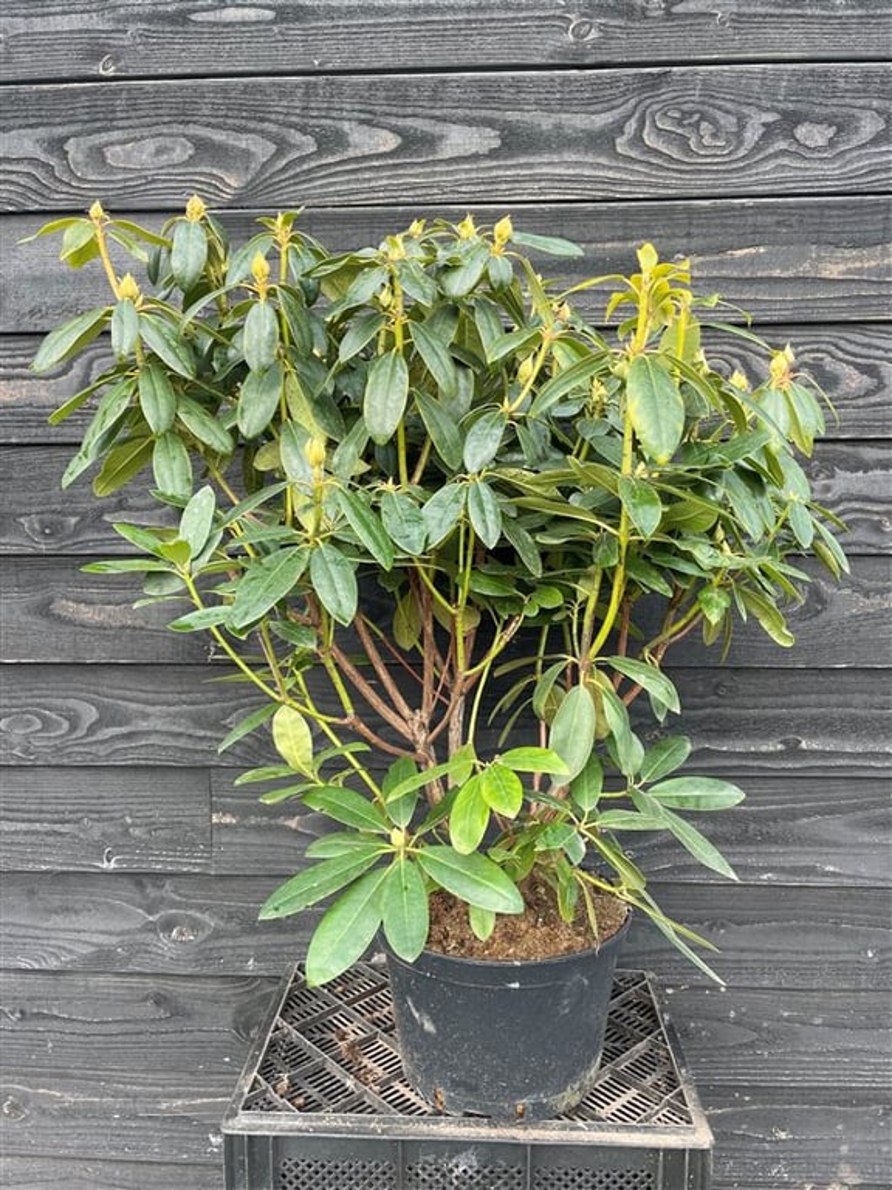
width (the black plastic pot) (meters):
0.27
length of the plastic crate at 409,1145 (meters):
0.60
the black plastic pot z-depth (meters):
1.57
